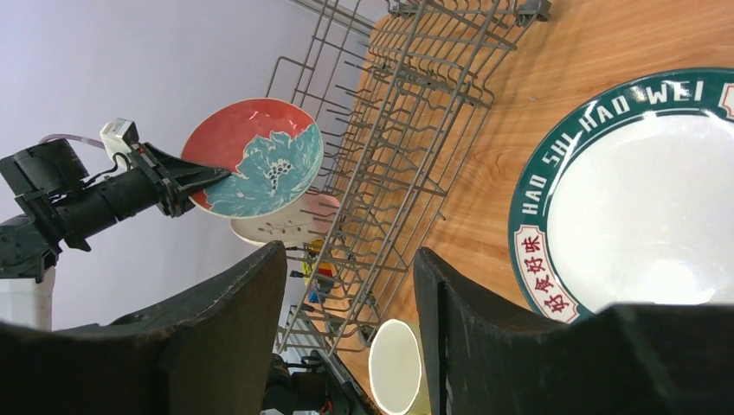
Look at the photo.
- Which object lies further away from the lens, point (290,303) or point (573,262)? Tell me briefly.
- Farther: point (290,303)
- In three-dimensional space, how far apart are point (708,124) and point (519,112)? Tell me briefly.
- Around 0.203m.
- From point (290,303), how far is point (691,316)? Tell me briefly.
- Best guess: 0.975m.
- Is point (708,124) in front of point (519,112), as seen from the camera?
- Yes
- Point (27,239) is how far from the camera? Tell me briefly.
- That's 0.423m.
